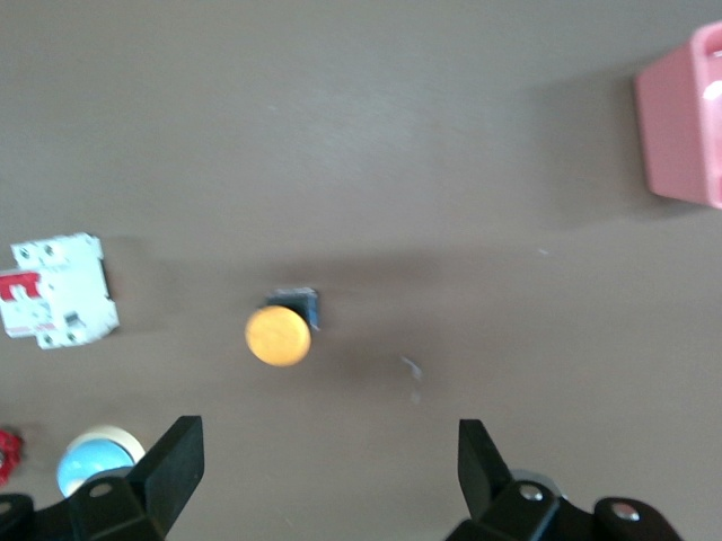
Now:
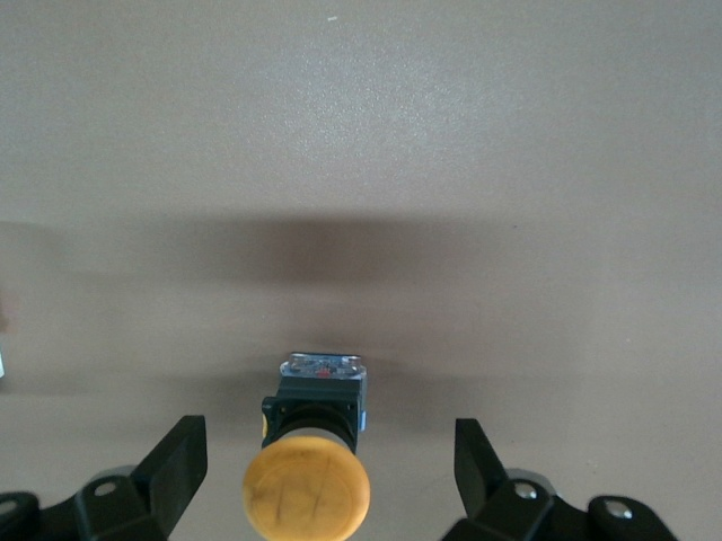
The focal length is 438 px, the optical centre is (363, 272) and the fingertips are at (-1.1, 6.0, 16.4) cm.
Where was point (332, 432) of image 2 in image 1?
[292, 311]
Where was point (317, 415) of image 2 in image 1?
[285, 306]
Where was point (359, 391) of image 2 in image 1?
[309, 299]
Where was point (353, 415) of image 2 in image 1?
[305, 309]
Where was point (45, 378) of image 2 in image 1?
[141, 323]
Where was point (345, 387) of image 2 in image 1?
[301, 297]
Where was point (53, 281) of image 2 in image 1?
[140, 266]
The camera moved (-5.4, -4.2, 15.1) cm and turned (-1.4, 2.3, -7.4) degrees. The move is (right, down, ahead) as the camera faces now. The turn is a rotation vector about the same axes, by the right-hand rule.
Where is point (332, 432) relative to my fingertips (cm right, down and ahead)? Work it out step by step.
Same point in image 1: (292, 311)
Lens distortion: small
With the camera's turn undone = (292, 311) rotated by (1.4, -2.3, 7.4) degrees = (270, 290)
Disparity in y = 290 - 432 = -142 px
Pixels from centre = 290 - 272 = 18 px
Depth = (focal length * move down - pixels from centre * move ahead) / disparity = (438 * (-4.2) - 18 * 15.1) / (-142) = (-1839.6 - 271.8) / (-142) = -2111.4 / (-142) = 14.9 cm
Right of the camera = (x - centre x) * depth / focal length = (332 - 363) * 14.9 / 438 = -1.1 cm
Down from the camera = (y - centre y) * depth / focal length = (432 - 272) * 14.9 / 438 = 5.4 cm
Offset = (right, down, depth) - fingertips = (-1.1, 5.4, 14.9) - (-1.1, 6.0, 16.4) = (0.0, -0.6, -1.5) cm
Between the fingers? yes
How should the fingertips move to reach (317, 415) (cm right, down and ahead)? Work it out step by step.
Same point in image 1: (285, 306)
Lens distortion: small
With the camera's turn undone = (285, 306) rotated by (1.4, -2.3, 7.4) degrees = (264, 284)
Disparity in y = 284 - 415 = -131 px
Pixels from centre = 284 - 272 = 12 px
Depth = (focal length * move down - pixels from centre * move ahead) / disparity = (438 * (-4.2) - 12 * 15.1) / (-131) = (-1839.6 - 181.2) / (-131) = -2020.8 / (-131) = 15.4 cm
Right of the camera = (x - centre x) * depth / focal length = (317 - 363) * 15.4 / 438 = -1.6 cm
Down from the camera = (y - centre y) * depth / focal length = (415 - 272) * 15.4 / 438 = 5.0 cm
Offset = (right, down, depth) - fingertips = (-1.6, 5.0, 15.4) - (-1.1, 6.0, 16.4) = (-0.5, -1.0, -1.0) cm
Between the fingers? maybe
